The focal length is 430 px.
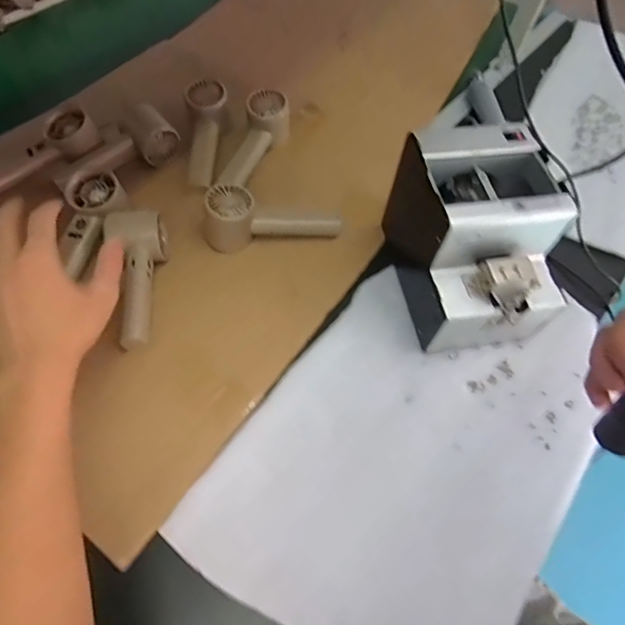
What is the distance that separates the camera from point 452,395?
44.4cm

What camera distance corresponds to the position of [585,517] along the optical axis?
452mm

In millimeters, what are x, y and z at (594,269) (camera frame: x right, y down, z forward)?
(339, -52, 520)

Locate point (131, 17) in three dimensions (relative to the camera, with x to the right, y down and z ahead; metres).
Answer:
(-0.415, -0.676, 0.992)

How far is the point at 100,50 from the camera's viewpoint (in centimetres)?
95.1

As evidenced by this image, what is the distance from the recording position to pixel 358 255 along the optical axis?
1.665 ft

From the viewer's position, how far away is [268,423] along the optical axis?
427mm

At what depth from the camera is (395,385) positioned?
0.446 metres

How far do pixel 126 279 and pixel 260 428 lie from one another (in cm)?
20.4

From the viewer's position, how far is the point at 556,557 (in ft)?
1.556

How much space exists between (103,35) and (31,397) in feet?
3.125

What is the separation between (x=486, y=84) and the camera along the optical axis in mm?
676

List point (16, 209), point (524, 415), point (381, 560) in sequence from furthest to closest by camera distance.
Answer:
point (524, 415) → point (381, 560) → point (16, 209)

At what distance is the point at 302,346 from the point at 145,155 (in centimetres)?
31.8

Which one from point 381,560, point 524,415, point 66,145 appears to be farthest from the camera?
point 66,145

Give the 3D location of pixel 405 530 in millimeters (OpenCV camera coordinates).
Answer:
(86, 203, 401)

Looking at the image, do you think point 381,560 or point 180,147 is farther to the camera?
point 180,147

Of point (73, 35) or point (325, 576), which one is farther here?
point (73, 35)

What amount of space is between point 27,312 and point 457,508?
0.404 metres

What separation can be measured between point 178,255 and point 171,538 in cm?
28.7

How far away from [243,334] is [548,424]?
0.325 m

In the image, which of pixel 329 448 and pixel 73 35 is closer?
pixel 329 448

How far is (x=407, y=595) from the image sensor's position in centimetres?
37.8
